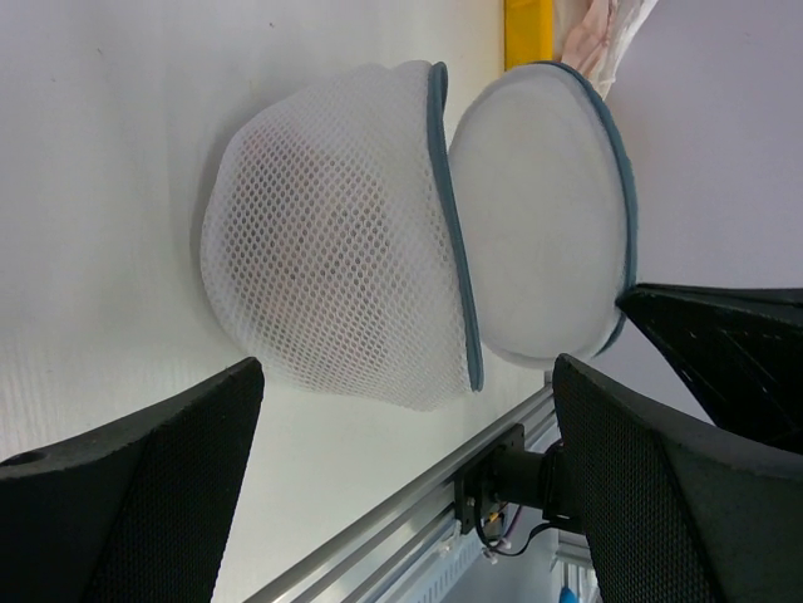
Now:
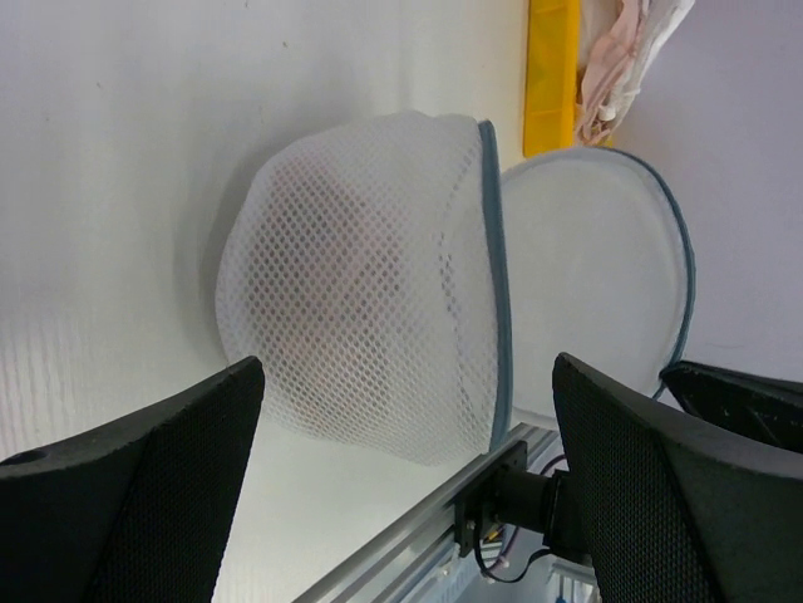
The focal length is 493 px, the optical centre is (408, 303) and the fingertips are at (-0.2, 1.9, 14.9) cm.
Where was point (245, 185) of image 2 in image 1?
[219, 156]
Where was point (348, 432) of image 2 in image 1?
[341, 384]
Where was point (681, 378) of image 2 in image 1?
[640, 305]
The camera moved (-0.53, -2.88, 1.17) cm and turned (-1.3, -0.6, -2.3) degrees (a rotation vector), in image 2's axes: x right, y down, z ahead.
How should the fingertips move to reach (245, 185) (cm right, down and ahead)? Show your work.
In image 1: (219, 156)
Lens distortion: small
Corrected for the turn = (219, 156) rotated by (1.3, 0.6, 2.3) degrees = (230, 137)
Parallax in y = 137 - 185 = -48 px
Pixels from centre = 137 - 303 = -166 px
Depth = (focal length * move down - pixels from centre * move ahead) / parallax = (493 * (-2.88) - (-166) * 1.17) / (-48) = (-1419.84 - (-194.22)) / (-48) = -1225.62 / (-48) = 25.5 cm
Right of the camera = (x - centre x) * depth / focal length = (245 - 408) * 25.5 / 493 = -8.4 cm
Down from the camera = (y - centre y) * depth / focal length = (185 - 303) * 25.5 / 493 = -6.1 cm
From the fingertips = (right, down, depth) - fingertips = (-8.4, -6.1, 25.5) - (-0.2, 1.9, 14.9) = (-8.2, -8.0, 10.6) cm
Would the fingertips close on that exact spot? no
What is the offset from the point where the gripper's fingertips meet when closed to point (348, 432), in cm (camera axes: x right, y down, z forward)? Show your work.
In image 1: (341, 384)
Lens distortion: small
Corrected for the turn = (341, 384) rotated by (1.3, 0.6, 2.3) degrees = (344, 370)
Parallax in y = 370 - 432 = -62 px
Pixels from centre = 370 - 303 = 67 px
Depth = (focal length * move down - pixels from centre * move ahead) / parallax = (493 * (-2.88) - 67 * 1.17) / (-62) = (-1419.84 - 78.39) / (-62) = -1498.23 / (-62) = 24.2 cm
Right of the camera = (x - centre x) * depth / focal length = (348 - 408) * 24.2 / 493 = -2.9 cm
Down from the camera = (y - centre y) * depth / focal length = (432 - 303) * 24.2 / 493 = 6.3 cm
From the fingertips = (right, down, depth) - fingertips = (-2.9, 6.3, 24.2) - (-0.2, 1.9, 14.9) = (-2.7, 4.4, 9.3) cm
Would the fingertips close on that exact spot? no
